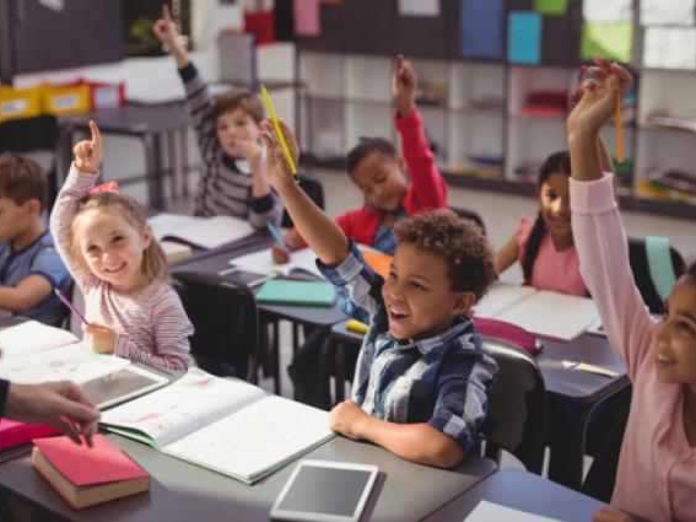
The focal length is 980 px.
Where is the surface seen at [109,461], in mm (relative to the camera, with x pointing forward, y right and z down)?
(1696, -412, 346)

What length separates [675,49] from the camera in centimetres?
612

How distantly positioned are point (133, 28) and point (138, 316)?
4793 millimetres

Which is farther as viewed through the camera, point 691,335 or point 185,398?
point 185,398

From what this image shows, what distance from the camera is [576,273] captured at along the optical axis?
294cm

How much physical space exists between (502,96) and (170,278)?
5.03 metres

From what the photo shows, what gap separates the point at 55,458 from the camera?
169 centimetres

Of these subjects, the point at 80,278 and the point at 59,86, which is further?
the point at 59,86

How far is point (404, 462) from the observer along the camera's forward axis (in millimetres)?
1765

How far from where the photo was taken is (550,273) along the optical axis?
9.86 feet

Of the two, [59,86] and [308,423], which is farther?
[59,86]

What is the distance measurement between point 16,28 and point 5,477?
480 centimetres

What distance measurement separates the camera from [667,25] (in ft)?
19.9

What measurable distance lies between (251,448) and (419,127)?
1680mm

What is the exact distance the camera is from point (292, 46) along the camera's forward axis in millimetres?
7951

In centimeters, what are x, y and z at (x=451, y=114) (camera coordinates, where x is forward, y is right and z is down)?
(731, 76, -108)

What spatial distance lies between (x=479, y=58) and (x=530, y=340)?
15.9 ft

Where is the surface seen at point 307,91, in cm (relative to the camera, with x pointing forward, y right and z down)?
(798, -33, -137)

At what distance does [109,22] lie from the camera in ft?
21.3

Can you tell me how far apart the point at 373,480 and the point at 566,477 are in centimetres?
85

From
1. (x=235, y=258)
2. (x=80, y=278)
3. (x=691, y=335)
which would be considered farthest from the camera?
(x=235, y=258)

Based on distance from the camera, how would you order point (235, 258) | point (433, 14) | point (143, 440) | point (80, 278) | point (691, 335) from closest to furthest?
1. point (691, 335)
2. point (143, 440)
3. point (80, 278)
4. point (235, 258)
5. point (433, 14)

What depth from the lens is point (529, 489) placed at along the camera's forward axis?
167 centimetres
